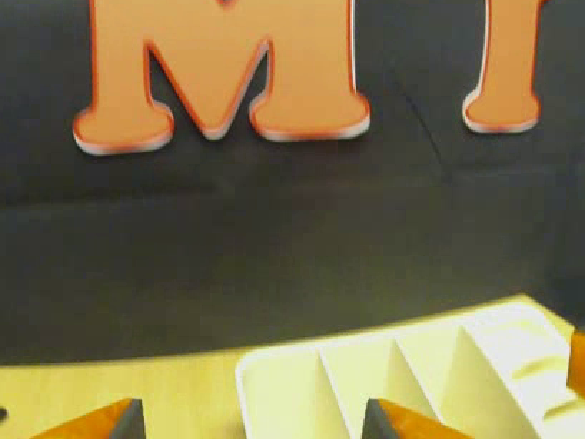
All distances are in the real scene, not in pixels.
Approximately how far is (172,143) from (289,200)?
169 millimetres

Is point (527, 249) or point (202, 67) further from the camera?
point (527, 249)

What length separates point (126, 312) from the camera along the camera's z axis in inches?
23.49

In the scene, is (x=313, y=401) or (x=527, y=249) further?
(x=527, y=249)

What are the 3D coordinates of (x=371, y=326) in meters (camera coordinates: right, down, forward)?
(0.129, 0.195, 0.712)

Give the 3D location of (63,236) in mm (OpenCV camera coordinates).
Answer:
(-289, 24, 527)

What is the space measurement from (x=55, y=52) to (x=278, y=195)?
0.34 m

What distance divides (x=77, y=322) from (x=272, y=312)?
28.5 centimetres

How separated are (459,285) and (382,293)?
0.461 feet

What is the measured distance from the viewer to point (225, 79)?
0.49 meters

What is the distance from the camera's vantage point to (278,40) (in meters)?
0.49

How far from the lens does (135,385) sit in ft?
1.93

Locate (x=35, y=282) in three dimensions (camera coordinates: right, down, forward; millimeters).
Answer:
(-348, 97, 546)

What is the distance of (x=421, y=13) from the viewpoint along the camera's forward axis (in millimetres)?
528

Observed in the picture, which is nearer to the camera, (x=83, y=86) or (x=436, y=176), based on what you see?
(x=83, y=86)

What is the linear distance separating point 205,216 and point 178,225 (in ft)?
0.12

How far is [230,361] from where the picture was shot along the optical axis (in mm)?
643

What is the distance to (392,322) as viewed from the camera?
28.31 inches

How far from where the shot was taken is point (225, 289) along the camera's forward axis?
0.62 m

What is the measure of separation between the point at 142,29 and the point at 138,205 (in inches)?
9.39

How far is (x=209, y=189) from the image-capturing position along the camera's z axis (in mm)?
548
